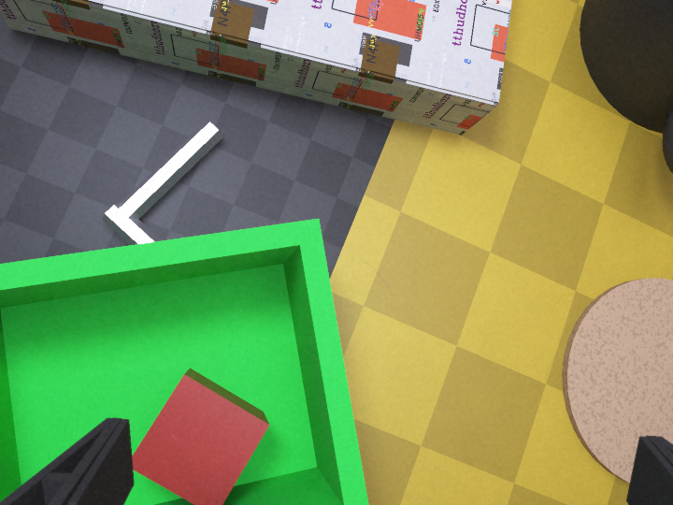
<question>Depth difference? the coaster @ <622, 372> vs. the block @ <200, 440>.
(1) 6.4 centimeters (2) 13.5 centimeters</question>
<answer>(1)</answer>
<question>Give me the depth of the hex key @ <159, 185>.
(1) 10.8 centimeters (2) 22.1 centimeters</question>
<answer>(2)</answer>
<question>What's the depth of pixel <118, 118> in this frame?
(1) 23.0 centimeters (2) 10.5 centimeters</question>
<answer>(1)</answer>
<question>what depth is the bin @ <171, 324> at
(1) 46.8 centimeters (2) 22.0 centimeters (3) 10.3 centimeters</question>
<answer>(2)</answer>
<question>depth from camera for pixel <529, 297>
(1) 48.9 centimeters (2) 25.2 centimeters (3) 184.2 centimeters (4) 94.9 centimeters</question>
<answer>(2)</answer>
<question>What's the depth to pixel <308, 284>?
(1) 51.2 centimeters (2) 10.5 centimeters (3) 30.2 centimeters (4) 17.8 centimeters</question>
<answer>(4)</answer>
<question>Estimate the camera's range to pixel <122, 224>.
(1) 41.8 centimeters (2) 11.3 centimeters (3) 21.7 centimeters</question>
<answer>(3)</answer>
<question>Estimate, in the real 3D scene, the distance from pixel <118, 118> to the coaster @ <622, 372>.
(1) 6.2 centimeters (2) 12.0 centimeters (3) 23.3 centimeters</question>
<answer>(3)</answer>
